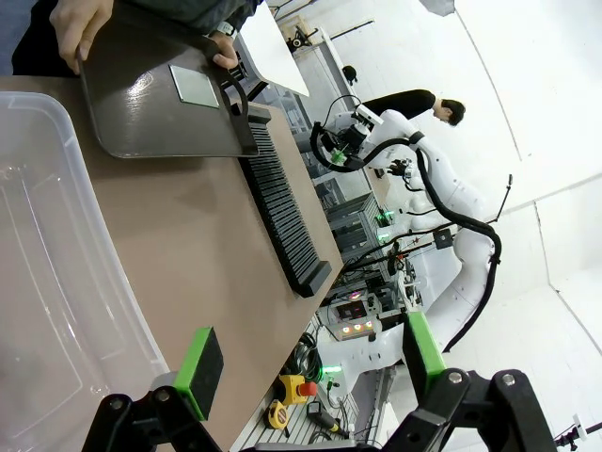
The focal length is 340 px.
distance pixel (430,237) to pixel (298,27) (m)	2.30
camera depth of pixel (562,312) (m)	2.65
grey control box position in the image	(353,316)
